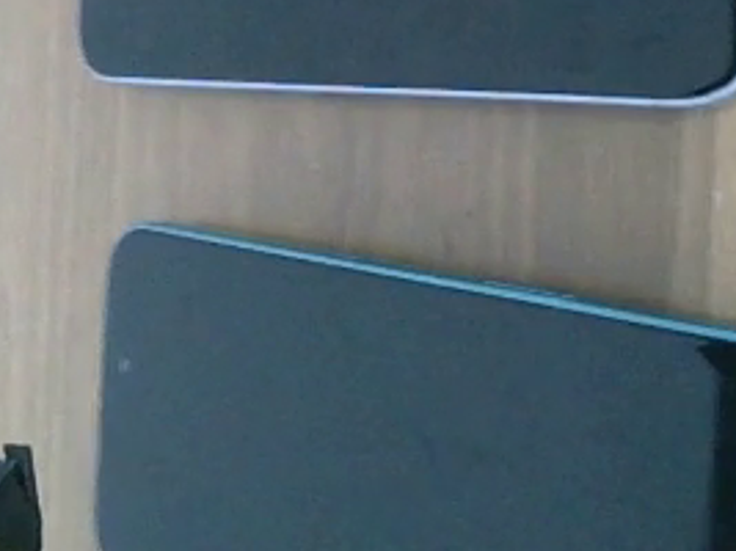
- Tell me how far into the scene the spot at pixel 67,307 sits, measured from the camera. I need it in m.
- about 0.247 m
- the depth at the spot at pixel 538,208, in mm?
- about 161 mm
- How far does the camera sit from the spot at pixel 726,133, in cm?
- about 14.1 cm
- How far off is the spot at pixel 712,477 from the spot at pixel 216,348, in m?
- about 0.094 m
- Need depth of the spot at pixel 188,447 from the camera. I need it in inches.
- about 8.2 in
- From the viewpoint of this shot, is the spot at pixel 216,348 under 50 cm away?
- yes
